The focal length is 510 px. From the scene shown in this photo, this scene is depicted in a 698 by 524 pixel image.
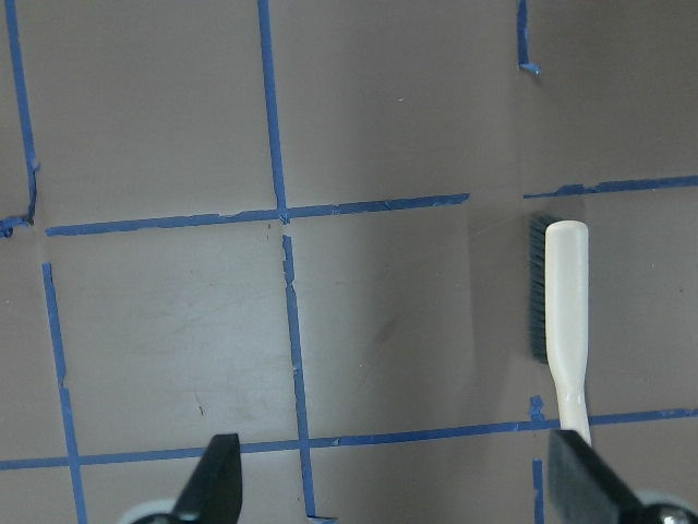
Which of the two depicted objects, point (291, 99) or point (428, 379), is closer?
point (291, 99)

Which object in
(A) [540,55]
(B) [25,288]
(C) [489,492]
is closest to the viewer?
(A) [540,55]

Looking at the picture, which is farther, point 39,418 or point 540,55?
point 39,418

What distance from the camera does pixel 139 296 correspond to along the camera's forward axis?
51.3 cm

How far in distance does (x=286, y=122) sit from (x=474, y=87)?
181mm

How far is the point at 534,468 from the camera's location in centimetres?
54.4

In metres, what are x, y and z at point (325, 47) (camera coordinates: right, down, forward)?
(-0.030, -0.200, 0.473)

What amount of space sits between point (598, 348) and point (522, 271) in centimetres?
11.6

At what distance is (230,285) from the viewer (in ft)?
1.68

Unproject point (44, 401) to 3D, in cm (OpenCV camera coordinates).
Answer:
(-32.7, 14.3, 53.0)

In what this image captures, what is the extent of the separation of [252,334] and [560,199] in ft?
1.09

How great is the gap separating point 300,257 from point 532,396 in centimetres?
28.1

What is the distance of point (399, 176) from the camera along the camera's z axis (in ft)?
1.62

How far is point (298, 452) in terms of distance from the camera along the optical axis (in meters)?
0.54

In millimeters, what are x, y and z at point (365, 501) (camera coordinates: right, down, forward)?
(8, 255, 549)

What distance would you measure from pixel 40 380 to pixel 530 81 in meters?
0.57

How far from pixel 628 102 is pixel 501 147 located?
12.7 cm

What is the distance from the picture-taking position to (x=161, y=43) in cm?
47.1

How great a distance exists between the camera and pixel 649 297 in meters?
0.52

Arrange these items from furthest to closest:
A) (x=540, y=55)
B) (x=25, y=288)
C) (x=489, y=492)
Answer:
1. (x=489, y=492)
2. (x=25, y=288)
3. (x=540, y=55)

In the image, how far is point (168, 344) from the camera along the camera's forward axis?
1.709 ft

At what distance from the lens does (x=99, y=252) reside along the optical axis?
1.659 feet
